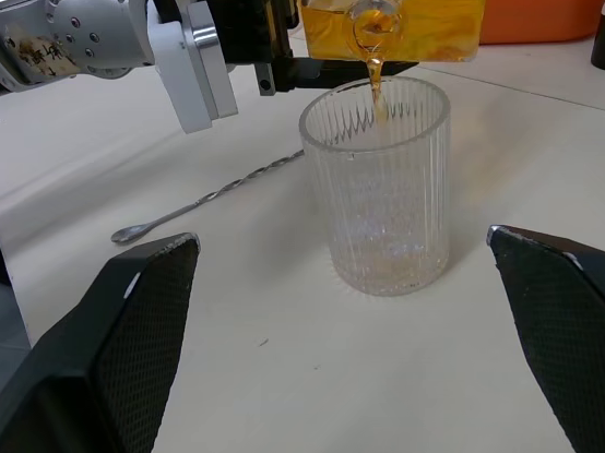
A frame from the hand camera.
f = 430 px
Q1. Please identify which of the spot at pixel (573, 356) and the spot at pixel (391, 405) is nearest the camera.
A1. the spot at pixel (573, 356)

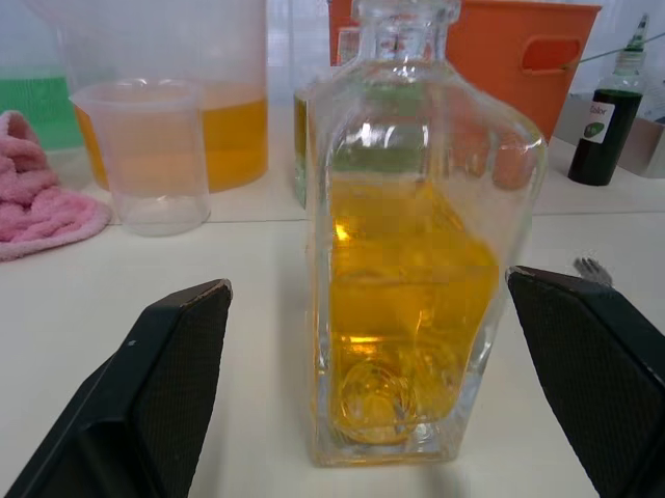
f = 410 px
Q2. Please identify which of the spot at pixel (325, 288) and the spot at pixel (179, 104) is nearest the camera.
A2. the spot at pixel (325, 288)

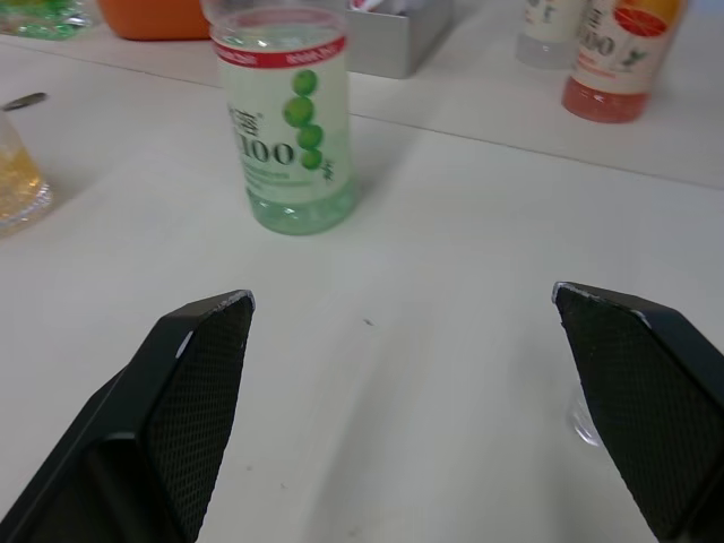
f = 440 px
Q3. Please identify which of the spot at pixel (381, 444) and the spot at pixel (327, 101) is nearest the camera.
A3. the spot at pixel (381, 444)

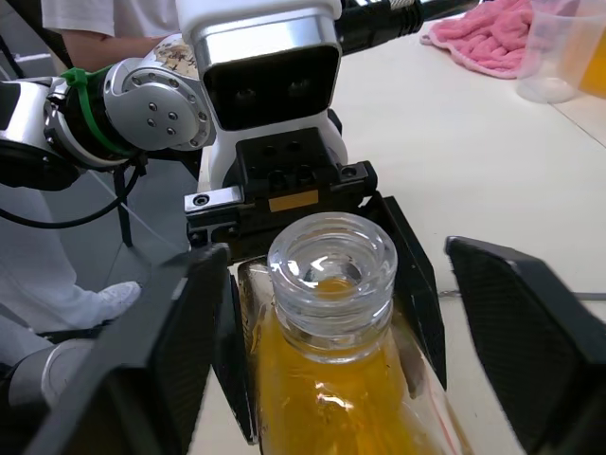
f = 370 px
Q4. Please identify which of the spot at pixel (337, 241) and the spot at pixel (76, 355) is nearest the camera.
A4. the spot at pixel (337, 241)

